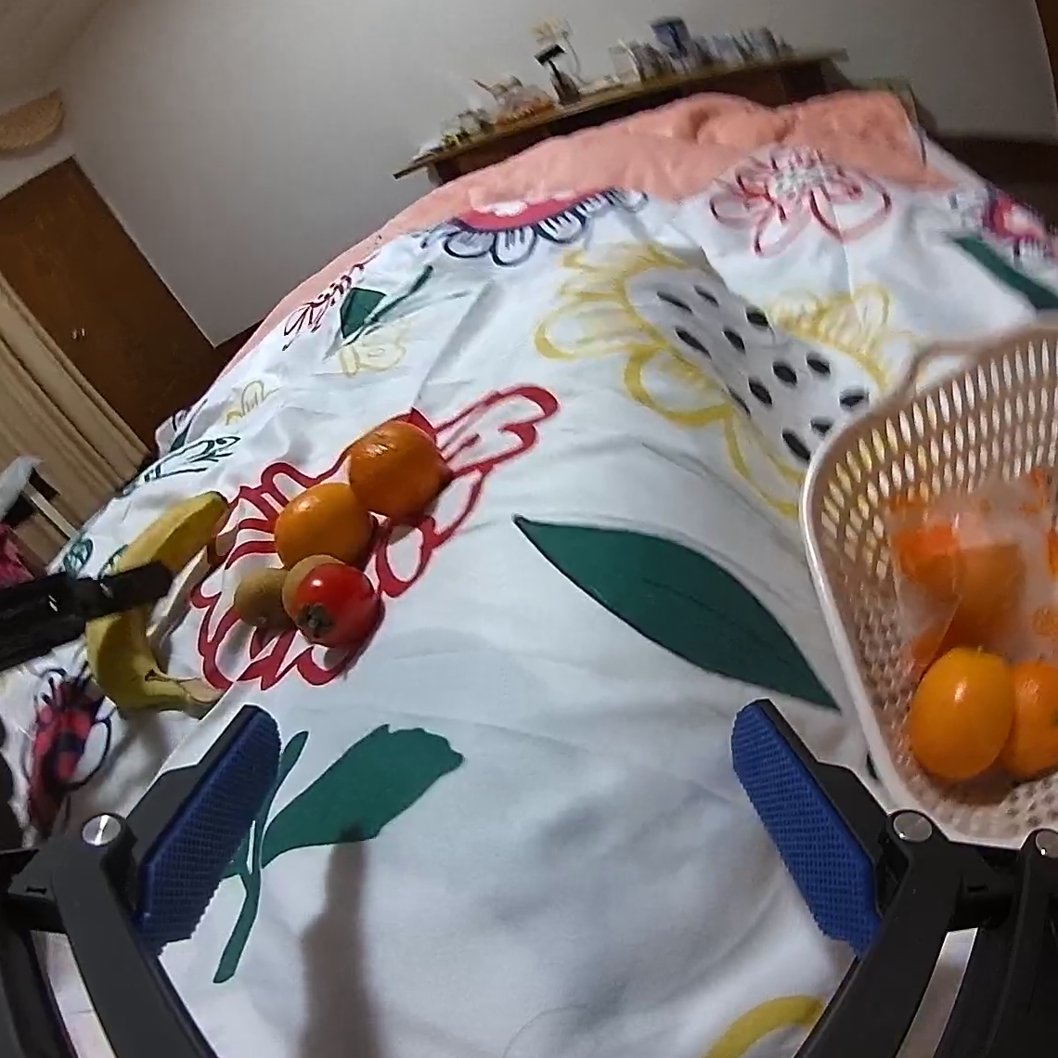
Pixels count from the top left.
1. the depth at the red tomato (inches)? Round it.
7 inches
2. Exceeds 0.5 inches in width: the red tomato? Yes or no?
yes
